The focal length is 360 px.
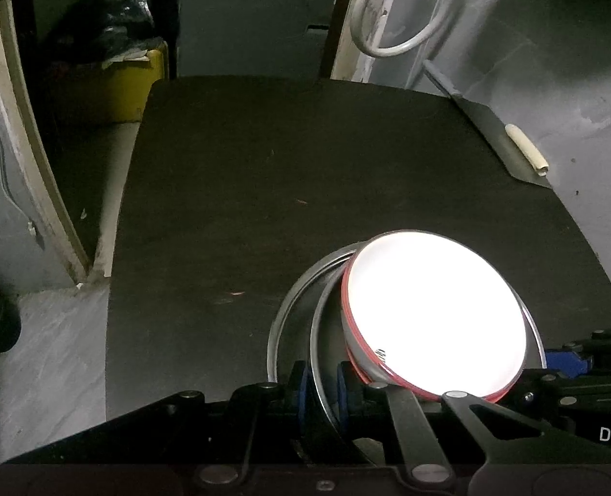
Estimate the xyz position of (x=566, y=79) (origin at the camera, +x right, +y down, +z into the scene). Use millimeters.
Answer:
(323, -226, 334)

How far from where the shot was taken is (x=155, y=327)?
0.649 ft

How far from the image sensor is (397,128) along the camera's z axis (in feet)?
1.246

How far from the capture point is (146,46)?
4.026ft

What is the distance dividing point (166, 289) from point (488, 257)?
9.93 inches

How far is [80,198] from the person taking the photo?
94.1 cm

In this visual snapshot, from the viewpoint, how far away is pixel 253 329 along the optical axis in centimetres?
20.8

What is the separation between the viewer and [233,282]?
22.6 centimetres

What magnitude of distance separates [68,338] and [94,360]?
12.0 centimetres

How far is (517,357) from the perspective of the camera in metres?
0.124

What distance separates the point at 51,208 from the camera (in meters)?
0.758

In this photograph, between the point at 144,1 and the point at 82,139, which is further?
the point at 82,139

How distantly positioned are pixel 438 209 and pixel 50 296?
1146mm

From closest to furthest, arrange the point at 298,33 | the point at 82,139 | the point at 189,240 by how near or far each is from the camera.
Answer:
the point at 189,240, the point at 298,33, the point at 82,139

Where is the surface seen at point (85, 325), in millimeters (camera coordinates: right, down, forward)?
(-656, 210, 911)

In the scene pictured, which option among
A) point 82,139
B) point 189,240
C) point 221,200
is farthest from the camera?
point 82,139

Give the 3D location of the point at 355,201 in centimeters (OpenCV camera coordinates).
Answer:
(4.0, -3.8, 29.1)

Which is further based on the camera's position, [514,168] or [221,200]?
[514,168]

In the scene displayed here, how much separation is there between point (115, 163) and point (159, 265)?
1.322 meters

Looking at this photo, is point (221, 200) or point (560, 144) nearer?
point (221, 200)

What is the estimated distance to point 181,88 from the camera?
0.368 m

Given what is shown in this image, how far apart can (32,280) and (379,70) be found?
3.724 feet

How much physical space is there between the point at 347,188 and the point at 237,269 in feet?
0.395
